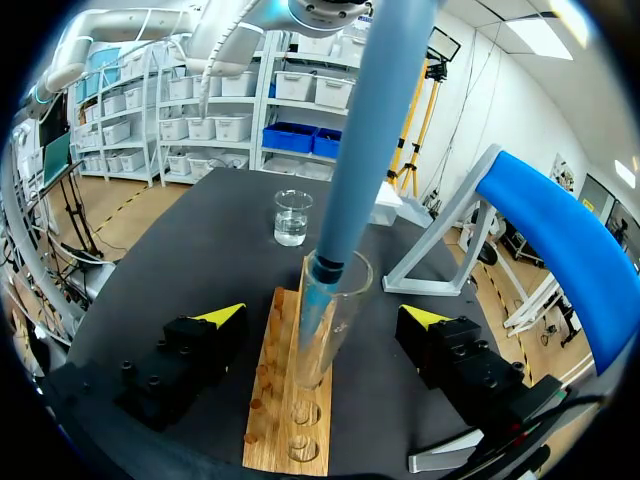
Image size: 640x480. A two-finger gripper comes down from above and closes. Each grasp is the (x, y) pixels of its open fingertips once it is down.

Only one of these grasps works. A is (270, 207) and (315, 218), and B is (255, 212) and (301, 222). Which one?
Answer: A

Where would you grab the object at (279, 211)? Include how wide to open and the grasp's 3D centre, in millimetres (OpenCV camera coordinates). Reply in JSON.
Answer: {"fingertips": [[268, 210], [316, 215]], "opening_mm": 84, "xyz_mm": [-56, -36, 362]}

